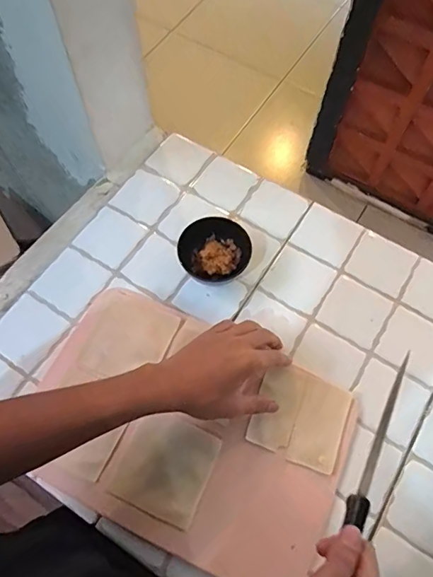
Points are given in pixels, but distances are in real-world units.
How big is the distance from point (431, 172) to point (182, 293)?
1.267 meters

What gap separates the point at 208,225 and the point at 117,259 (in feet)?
0.433

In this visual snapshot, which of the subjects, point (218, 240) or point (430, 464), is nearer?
point (430, 464)

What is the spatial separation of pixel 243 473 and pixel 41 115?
1.881 feet

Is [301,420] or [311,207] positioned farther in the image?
[311,207]

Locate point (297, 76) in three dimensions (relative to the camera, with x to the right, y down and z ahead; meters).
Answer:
(0.382, -1.001, 2.148)

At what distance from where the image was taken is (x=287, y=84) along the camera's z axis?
2167 millimetres

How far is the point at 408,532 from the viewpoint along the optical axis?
1.576 ft

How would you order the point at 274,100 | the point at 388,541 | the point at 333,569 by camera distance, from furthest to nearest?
the point at 274,100 → the point at 388,541 → the point at 333,569

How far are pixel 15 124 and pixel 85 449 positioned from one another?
1.723 ft

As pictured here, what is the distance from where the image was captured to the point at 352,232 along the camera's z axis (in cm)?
63.7

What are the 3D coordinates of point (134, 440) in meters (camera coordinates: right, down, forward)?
(-0.091, 0.168, 0.503)

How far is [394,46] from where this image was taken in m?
1.234

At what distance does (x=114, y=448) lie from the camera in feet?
1.640

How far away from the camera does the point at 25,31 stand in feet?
1.789

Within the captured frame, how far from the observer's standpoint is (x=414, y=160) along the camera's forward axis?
5.014ft

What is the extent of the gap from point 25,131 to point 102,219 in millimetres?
231

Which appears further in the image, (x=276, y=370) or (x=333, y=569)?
(x=276, y=370)

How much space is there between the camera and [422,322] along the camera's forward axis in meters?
0.579

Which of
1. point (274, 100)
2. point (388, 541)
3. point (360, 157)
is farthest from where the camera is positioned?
point (274, 100)

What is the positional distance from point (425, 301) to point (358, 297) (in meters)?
0.087

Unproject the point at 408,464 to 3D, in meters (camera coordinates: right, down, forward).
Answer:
(0.215, 0.198, 0.509)

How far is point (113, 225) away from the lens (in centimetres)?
63.6
